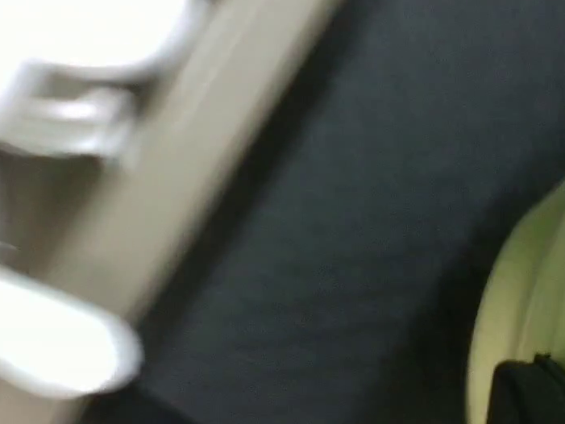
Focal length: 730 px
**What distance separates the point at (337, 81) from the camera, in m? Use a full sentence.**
The estimated depth of the point at (337, 81) from the camera is 0.229 metres.

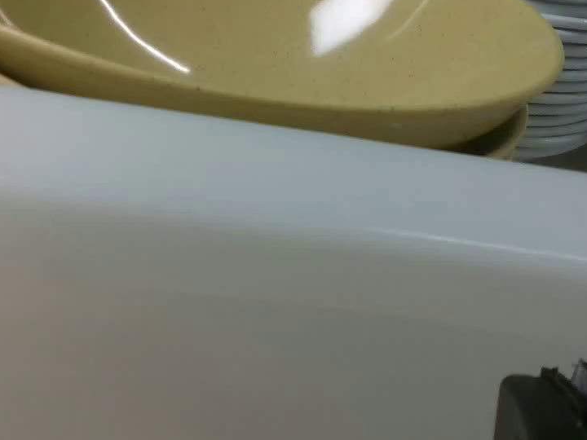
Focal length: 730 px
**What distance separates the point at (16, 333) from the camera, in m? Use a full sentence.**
The estimated depth of the point at (16, 333) from the camera is 0.154 metres.

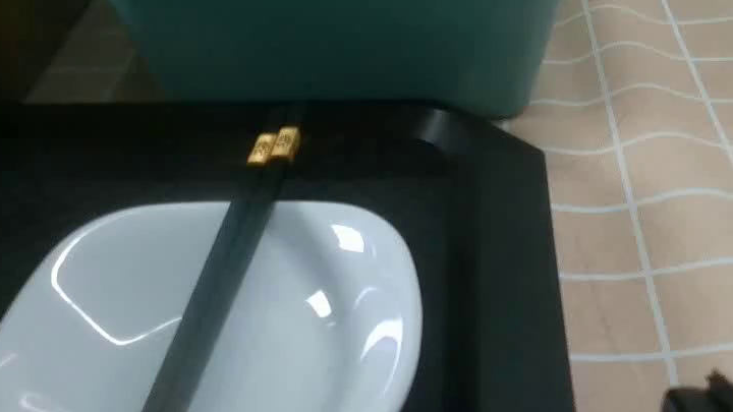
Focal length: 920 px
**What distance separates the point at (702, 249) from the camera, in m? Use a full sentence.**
The estimated depth of the point at (702, 249) from the camera is 0.335 metres.

